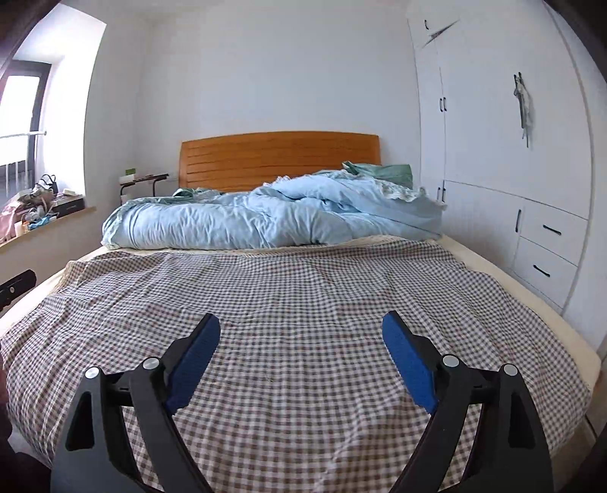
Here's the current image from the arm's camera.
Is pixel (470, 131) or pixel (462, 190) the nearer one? Looking at pixel (470, 131) and pixel (462, 190), the camera sits closer to pixel (470, 131).
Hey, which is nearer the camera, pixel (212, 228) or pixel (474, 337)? Of pixel (212, 228) and pixel (474, 337), the lower depth value goes to pixel (474, 337).
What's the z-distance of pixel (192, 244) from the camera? The depth of pixel (192, 244) is 80.7 centimetres.
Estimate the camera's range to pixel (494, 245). The estimated depth of pixel (494, 245) from the camera is 103.9 centimetres.
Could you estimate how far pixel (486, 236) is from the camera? Measured from the camera, pixel (486, 236) is 110.7 centimetres away.
